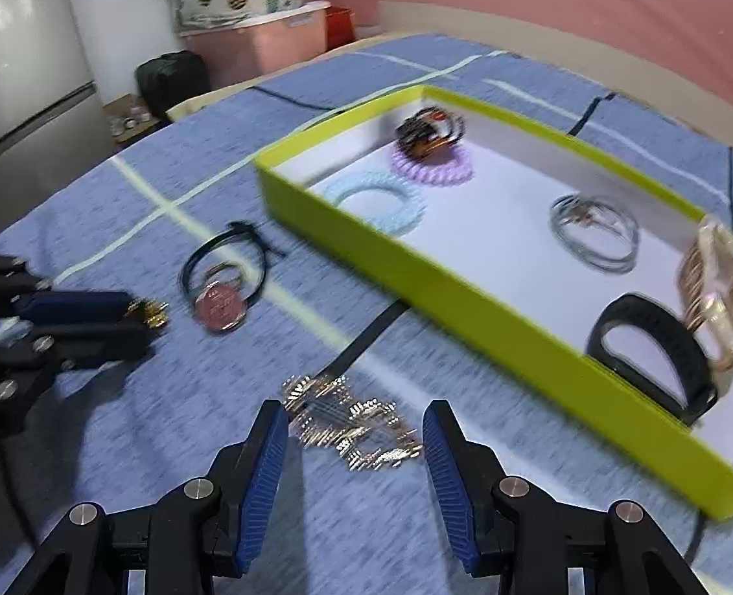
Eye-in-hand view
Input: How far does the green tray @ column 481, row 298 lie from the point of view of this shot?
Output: 131 mm
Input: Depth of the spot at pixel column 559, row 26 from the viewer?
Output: 997 mm
